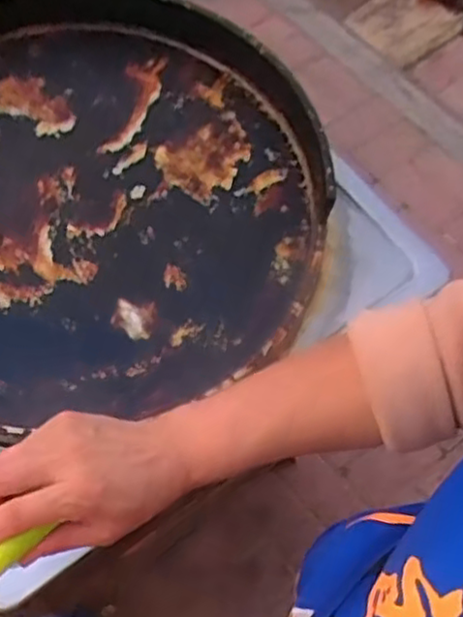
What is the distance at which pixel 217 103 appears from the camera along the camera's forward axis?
88.2cm

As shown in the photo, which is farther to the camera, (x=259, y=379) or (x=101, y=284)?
(x=101, y=284)

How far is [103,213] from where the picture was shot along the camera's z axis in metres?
0.791

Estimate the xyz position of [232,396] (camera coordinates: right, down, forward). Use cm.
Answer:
(0.1, 5.7, 44.2)

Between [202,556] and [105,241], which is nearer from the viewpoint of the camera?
[105,241]

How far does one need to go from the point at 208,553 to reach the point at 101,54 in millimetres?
906

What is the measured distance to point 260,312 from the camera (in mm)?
745

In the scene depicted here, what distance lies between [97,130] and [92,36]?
5.65 inches

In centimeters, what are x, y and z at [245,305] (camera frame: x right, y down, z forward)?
(1.4, -0.1, 74.7)

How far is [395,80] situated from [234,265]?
5.634 ft

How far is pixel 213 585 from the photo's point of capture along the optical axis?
4.288 feet

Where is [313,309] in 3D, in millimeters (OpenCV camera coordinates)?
(93, 4, 816)

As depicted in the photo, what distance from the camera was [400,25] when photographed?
2.451 m

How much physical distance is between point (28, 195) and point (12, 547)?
1.660ft

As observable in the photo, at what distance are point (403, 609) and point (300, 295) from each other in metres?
0.534

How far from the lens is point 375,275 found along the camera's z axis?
83.8 cm

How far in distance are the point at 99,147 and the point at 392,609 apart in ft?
2.250

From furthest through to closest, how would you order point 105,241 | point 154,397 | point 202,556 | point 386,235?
point 202,556, point 386,235, point 105,241, point 154,397

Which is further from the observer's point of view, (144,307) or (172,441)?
(144,307)

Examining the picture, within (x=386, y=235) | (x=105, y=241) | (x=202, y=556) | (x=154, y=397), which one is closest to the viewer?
(x=154, y=397)

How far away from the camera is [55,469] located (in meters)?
0.393

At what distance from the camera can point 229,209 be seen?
0.811 metres

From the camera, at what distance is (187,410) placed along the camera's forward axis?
1.456ft
